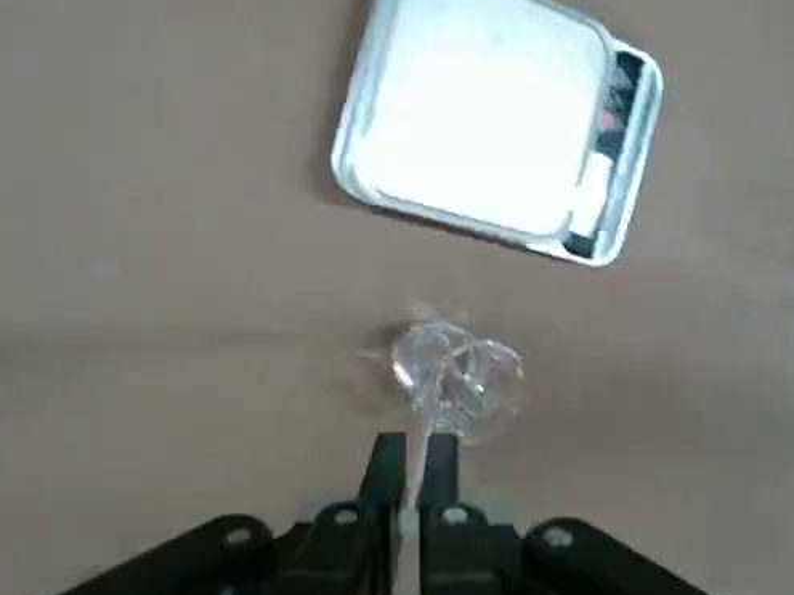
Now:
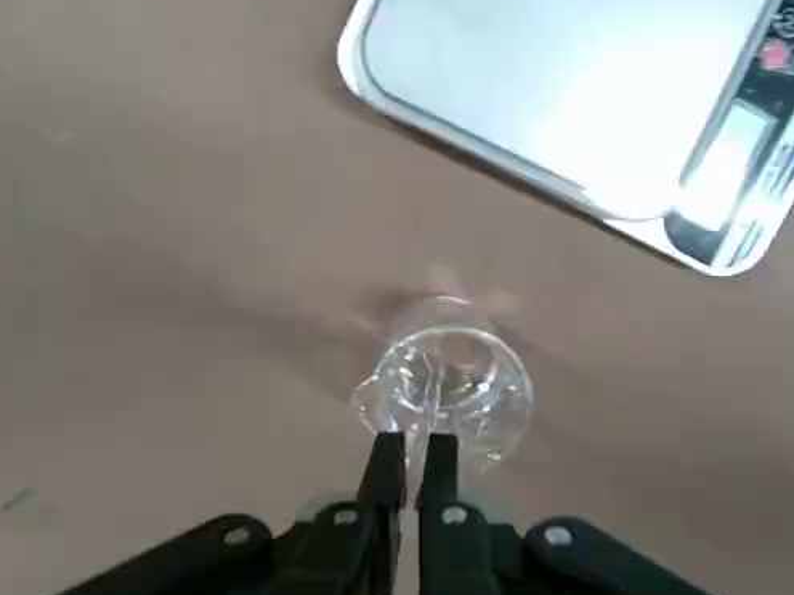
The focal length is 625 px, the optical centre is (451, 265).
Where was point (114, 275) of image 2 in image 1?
[170, 368]
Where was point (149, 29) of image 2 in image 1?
[166, 167]
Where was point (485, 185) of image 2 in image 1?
[438, 235]
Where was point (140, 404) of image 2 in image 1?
[210, 465]
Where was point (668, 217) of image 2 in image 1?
[561, 233]
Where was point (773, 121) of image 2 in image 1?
[611, 159]
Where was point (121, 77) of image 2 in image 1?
[148, 209]
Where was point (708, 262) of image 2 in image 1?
[590, 257]
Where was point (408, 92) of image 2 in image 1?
[393, 187]
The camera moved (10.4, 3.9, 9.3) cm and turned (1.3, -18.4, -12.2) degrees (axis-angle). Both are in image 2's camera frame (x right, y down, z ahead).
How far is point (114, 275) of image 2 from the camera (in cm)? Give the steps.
In image 1: (170, 368)
Lens distortion: small
With the camera's turn undone = (170, 368) rotated by (-1.3, 18.4, 12.2) degrees = (371, 337)
Parallax in x = 371 - 114 = 257 px
Pixels from centre = 371 - 451 = -80 px
Depth = (focal length × move right - pixels from centre × move ahead) / parallax = (625 × 10.4 - (-80) × 9.3) / 257 = (6500 - (-744)) / 257 = 7244 / 257 = 28.2 cm
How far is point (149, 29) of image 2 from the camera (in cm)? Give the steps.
In image 1: (166, 167)
Lens distortion: small
With the camera's turn undone = (166, 167) rotated by (-1.3, 18.4, 12.2) degrees = (406, 156)
Parallax in x = 406 - 149 = 257 px
Pixels from centre = 406 - 451 = -45 px
Depth = (focal length × move right - pixels from centre × move ahead) / parallax = (625 × 10.4 - (-45) × 9.3) / 257 = (6500 - (-418.5)) / 257 = 6918.5 / 257 = 26.9 cm
